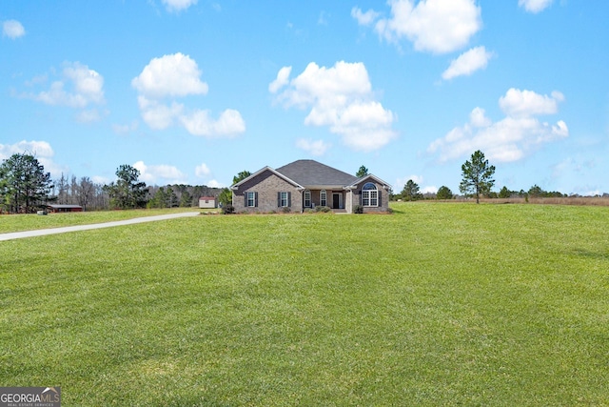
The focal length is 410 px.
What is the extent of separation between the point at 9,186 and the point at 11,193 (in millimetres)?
1029

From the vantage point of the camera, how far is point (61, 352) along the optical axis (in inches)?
336

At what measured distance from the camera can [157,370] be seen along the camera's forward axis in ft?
25.4

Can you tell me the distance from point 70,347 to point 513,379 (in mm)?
8975

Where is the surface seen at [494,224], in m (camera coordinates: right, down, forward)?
(12.95, 1.43, 27.69)

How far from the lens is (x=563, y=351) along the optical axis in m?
8.73

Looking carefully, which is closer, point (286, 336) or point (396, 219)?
point (286, 336)

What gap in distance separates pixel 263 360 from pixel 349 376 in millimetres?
1758

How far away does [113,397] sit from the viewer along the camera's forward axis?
686cm

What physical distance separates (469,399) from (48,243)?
21.4 m

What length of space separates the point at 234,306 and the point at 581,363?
8.14m

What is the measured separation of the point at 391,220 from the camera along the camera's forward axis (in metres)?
29.6

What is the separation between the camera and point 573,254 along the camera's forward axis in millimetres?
18438

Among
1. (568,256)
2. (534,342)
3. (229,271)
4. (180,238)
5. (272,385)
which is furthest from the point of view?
(180,238)

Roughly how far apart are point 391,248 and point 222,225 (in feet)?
39.1

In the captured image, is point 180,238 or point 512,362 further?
point 180,238

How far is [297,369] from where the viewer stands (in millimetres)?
7676

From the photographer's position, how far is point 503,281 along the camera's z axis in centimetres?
1395

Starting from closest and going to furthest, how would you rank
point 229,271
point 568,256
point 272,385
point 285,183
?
point 272,385 < point 229,271 < point 568,256 < point 285,183

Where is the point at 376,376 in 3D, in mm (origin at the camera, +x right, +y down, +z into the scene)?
(1319, 3163, 7453)

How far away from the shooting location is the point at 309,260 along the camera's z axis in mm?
16500

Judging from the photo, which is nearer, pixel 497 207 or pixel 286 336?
pixel 286 336

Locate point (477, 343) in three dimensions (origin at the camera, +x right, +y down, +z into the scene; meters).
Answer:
(3.83, 3.10, 9.01)
